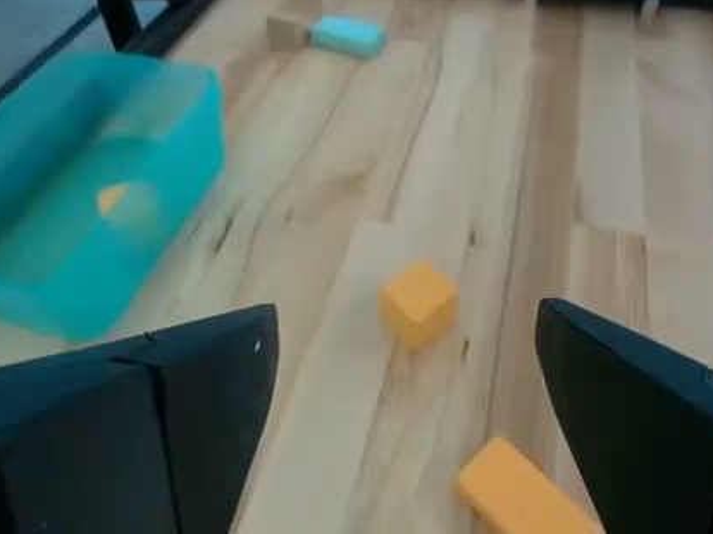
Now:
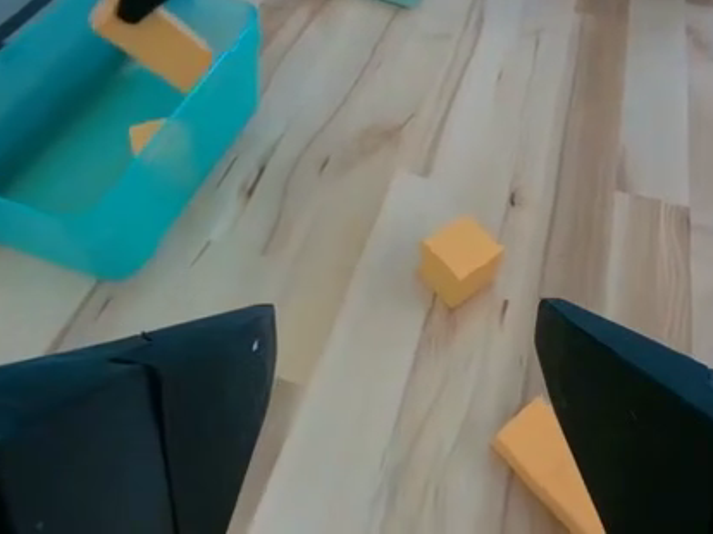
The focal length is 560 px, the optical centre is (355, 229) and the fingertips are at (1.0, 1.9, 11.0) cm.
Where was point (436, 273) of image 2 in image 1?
[396, 316]
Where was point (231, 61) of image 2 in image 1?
[193, 122]
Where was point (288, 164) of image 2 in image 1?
[254, 218]
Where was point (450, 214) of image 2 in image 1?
[409, 258]
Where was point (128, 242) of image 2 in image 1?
[96, 304]
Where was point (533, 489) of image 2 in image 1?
[499, 529]
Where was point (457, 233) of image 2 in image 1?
[414, 277]
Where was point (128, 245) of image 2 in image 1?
[96, 307]
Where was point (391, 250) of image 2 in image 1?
[354, 296]
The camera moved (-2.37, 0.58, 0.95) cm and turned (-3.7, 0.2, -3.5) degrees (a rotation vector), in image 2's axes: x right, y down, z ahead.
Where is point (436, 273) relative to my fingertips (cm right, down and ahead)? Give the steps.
In image 1: (396, 316)
Lens distortion: small
With the camera's turn undone = (396, 316) rotated by (3.7, -0.2, 3.5) degrees = (389, 282)
Parallax in x = 389 - 436 = -47 px
Pixels from centre = 389 - 355 = 34 px
Depth = (focal length * move right - pixels from centre * move ahead) / parallax = (560 * (-2.37) - 34 * 0.95) / (-47) = (-1327.2 - 32.3) / (-47) = -1359.5 / (-47) = 28.9 cm
Right of the camera = (x - centre x) * depth / focal length = (436 - 355) * 28.9 / 560 = 4.2 cm
Down from the camera = (y - centre y) * depth / focal length = (273 - 229) * 28.9 / 560 = 2.3 cm
From the fingertips = (right, down, depth) - fingertips = (4.2, 2.3, 28.9) - (1.0, 1.9, 11.0) = (3.2, 0.4, 17.9) cm
Between the fingers? no
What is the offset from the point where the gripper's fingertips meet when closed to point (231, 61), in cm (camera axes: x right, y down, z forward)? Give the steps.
In image 1: (193, 122)
Lens distortion: small
With the camera's turn undone = (193, 122) rotated by (3.7, -0.2, 3.5) degrees = (196, 74)
Parallax in x = 196 - 231 = -35 px
Pixels from centre = 196 - 355 = -159 px
Depth = (focal length * move right - pixels from centre * move ahead) / parallax = (560 * (-2.37) - (-159) * 0.95) / (-35) = (-1327.2 - (-151.05)) / (-35) = -1176.15 / (-35) = 33.6 cm
Right of the camera = (x - centre x) * depth / focal length = (231 - 355) * 33.6 / 560 = -7.4 cm
Down from the camera = (y - centre y) * depth / focal length = (61 - 229) * 33.6 / 560 = -10.1 cm
From the fingertips = (right, down, depth) - fingertips = (-7.4, -10.1, 33.6) - (1.0, 1.9, 11.0) = (-8.4, -12.0, 22.6) cm
Between the fingers? no
